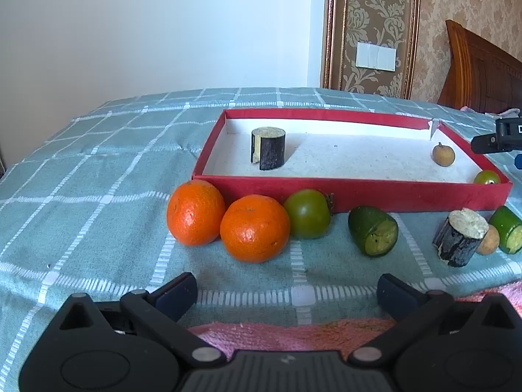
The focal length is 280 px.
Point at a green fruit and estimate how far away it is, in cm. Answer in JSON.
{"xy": [308, 209], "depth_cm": 17.9}
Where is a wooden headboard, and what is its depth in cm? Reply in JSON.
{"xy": [486, 79], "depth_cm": 96.6}
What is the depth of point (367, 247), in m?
0.174
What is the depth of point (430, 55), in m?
0.935
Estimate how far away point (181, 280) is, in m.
0.123
